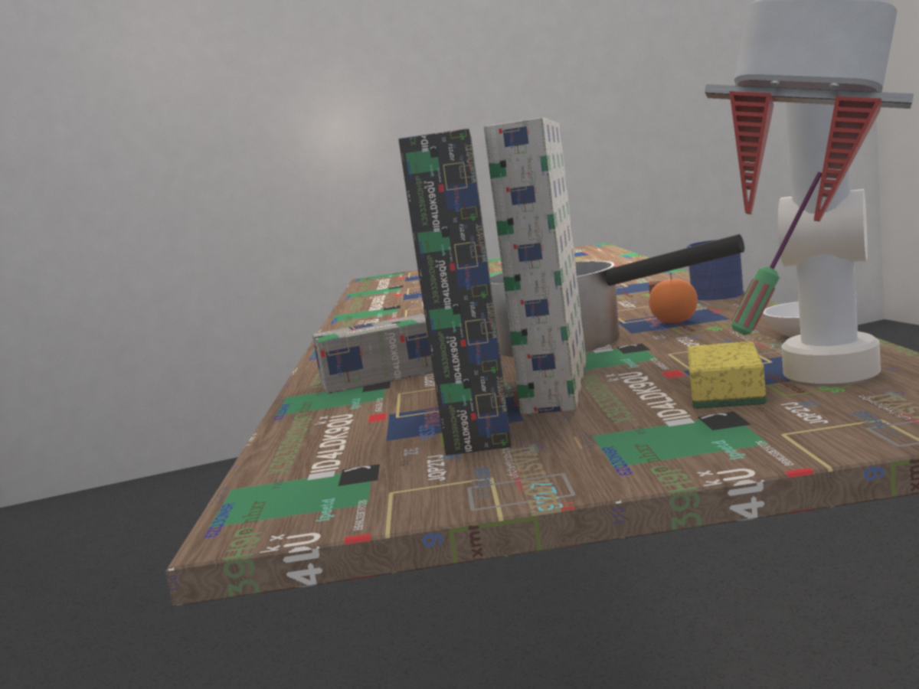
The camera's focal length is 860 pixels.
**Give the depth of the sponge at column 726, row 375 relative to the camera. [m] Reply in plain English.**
The sponge at column 726, row 375 sits about 0.77 metres away.

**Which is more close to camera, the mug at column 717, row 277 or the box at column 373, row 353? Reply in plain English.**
Pretty sure it's the box.

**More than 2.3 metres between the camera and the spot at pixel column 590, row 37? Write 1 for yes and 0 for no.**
1

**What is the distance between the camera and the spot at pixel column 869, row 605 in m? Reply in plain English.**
About 2.06 metres.

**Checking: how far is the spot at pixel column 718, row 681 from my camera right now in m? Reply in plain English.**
I'd say 1.85 metres.

